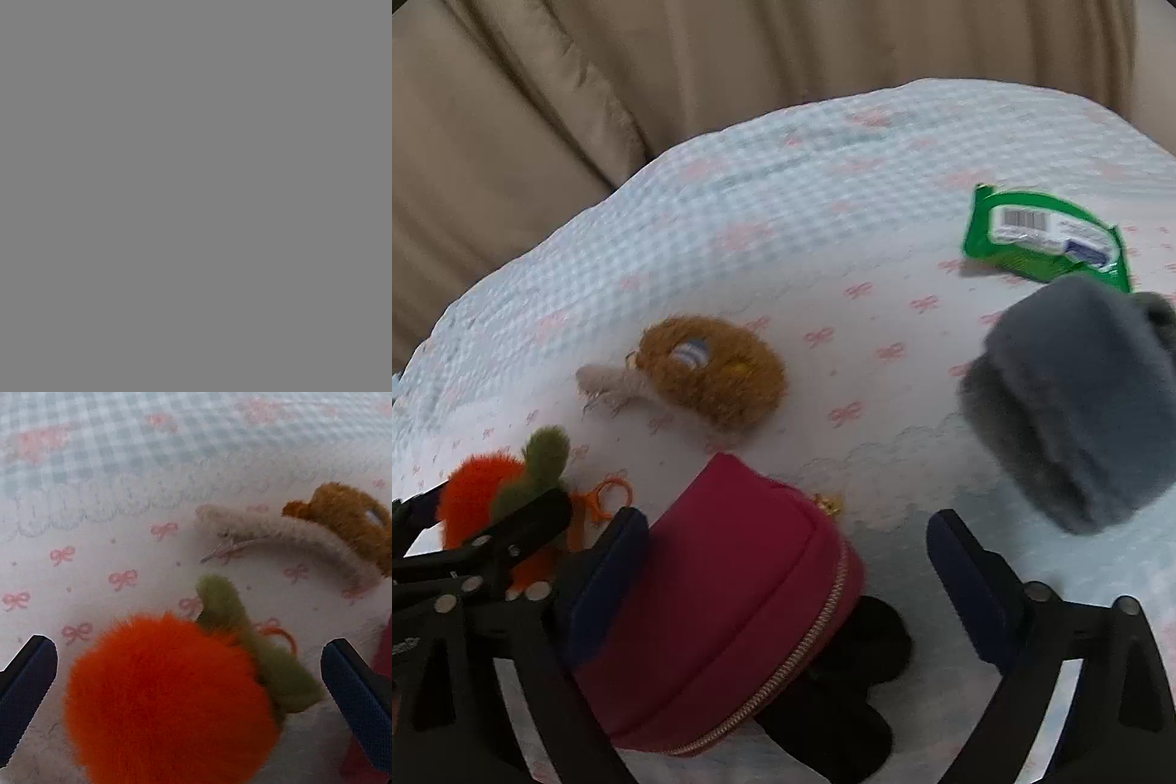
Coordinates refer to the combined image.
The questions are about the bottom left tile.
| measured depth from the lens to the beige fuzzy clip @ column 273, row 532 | 15.4 centimetres. |
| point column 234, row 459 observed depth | 20.1 centimetres. |
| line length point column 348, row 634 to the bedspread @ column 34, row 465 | 22.1 centimetres. |
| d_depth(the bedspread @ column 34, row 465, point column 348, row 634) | 3.0 centimetres. |
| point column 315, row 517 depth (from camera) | 15.2 centimetres. |
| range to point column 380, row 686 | 7.7 centimetres. |
